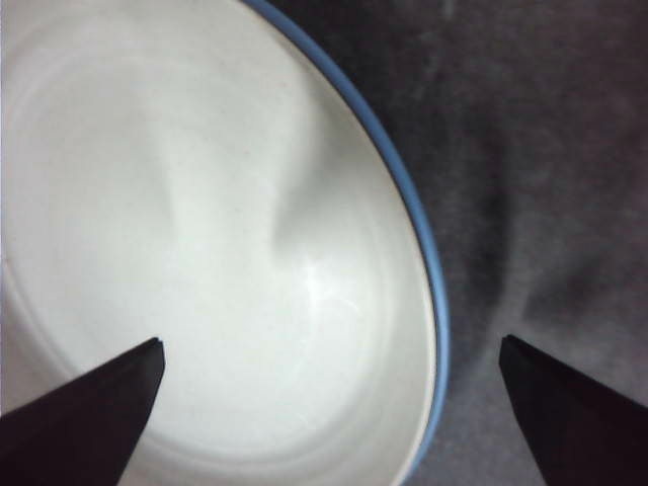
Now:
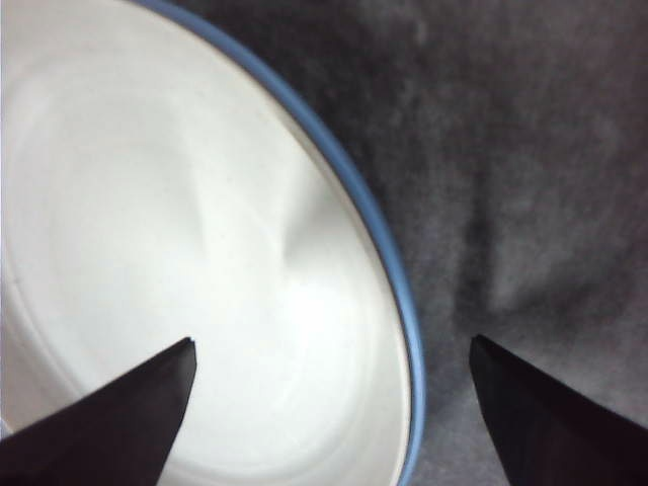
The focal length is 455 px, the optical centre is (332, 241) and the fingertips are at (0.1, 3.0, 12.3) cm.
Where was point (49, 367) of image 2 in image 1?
[40, 348]
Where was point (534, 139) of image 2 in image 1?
[553, 114]
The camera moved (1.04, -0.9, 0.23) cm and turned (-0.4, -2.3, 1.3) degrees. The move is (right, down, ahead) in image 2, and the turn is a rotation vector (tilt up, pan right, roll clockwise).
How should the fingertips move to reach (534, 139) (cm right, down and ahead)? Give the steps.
In image 1: (553, 114)
Lens distortion: small
With the camera's turn undone = (553, 114) rotated by (0.4, 2.3, -1.3) degrees = (573, 103)
Shift in x = 573 - 534 = 39 px
Pixels from centre = 573 - 332 = 241 px
Depth = (focal length × move right - pixels from centre × move ahead) / shift = (455 × 1.04 - 241 × 0.23) / 39 = (473.2 - 55.43) / 39 = 417.77 / 39 = 10.7 cm
Right of the camera = (x - centre x) × depth / focal length = (534 - 332) × 10.7 / 455 = 4.8 cm
Down from the camera = (y - centre y) × depth / focal length = (139 - 241) × 10.7 / 455 = -2.4 cm
Offset = (right, down, depth) - fingertips = (4.8, -2.4, 10.7) - (0.1, 3.0, 12.3) = (4.7, -5.4, -1.6) cm
Would closing now pinch that exact spot? no
